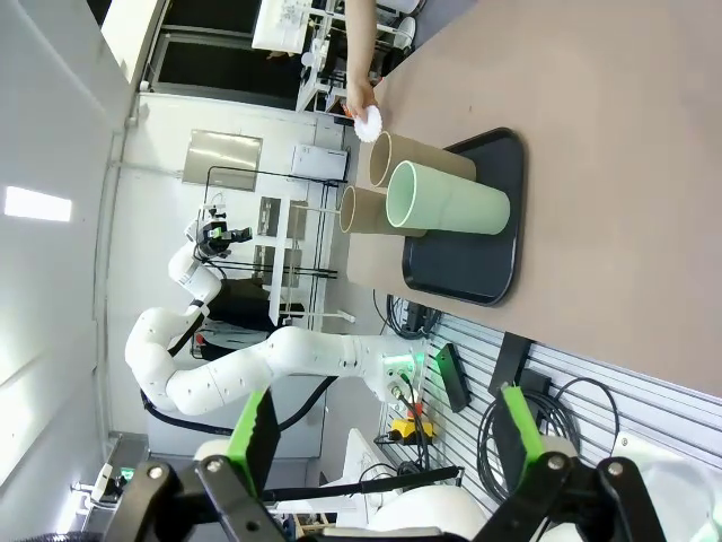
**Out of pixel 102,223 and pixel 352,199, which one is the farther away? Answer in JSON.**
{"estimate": "pixel 102,223"}

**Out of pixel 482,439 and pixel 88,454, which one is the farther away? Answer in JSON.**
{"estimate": "pixel 88,454"}

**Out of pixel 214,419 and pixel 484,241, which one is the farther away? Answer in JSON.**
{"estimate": "pixel 214,419"}

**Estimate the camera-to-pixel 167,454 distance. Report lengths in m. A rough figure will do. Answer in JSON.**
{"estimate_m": 3.9}

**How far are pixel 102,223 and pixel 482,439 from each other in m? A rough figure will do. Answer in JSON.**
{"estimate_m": 4.1}

